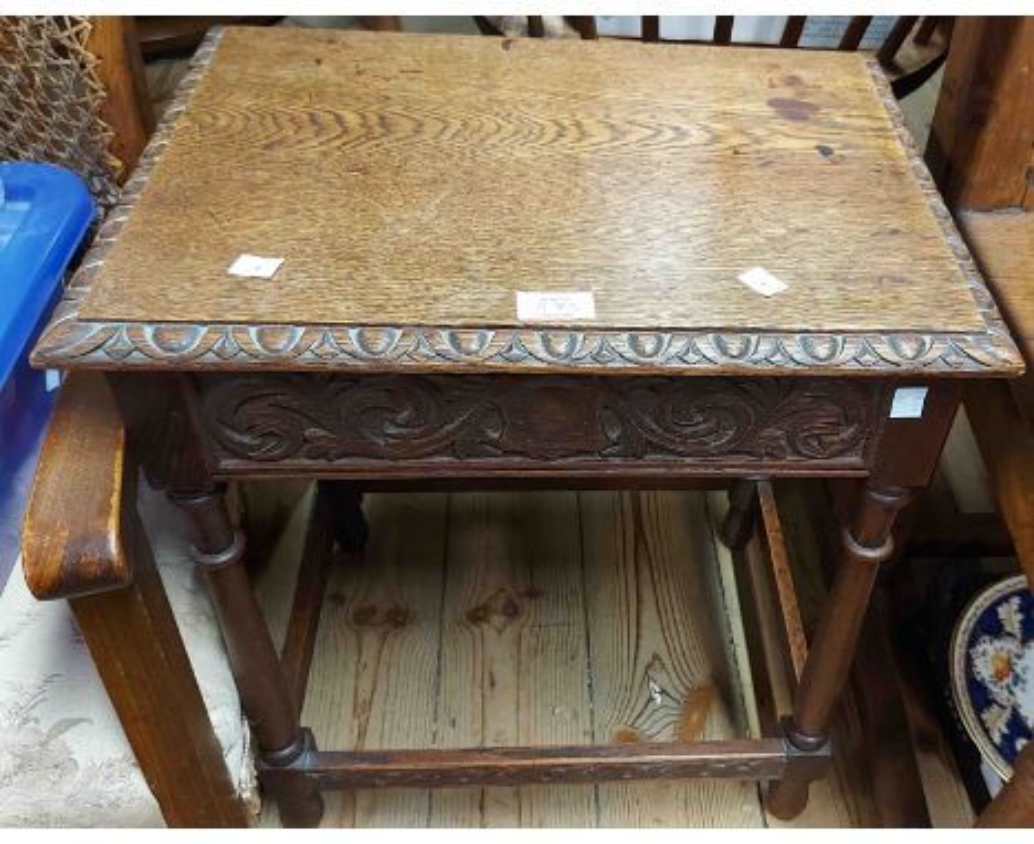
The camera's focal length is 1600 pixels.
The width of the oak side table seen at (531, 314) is 55.0 centimetres.
